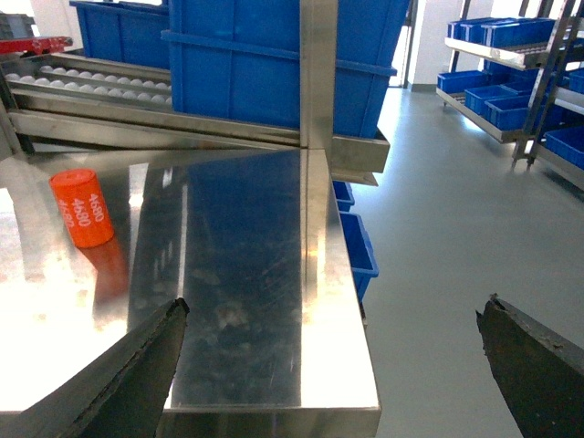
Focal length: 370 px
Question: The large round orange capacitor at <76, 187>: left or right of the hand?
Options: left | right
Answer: left

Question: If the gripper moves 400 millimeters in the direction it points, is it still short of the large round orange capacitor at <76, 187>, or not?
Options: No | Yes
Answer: No

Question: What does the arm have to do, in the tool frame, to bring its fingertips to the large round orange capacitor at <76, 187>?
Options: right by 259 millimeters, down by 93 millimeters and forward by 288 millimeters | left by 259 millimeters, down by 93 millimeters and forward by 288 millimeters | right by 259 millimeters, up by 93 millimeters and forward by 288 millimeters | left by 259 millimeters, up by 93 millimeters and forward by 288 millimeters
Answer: left by 259 millimeters, down by 93 millimeters and forward by 288 millimeters

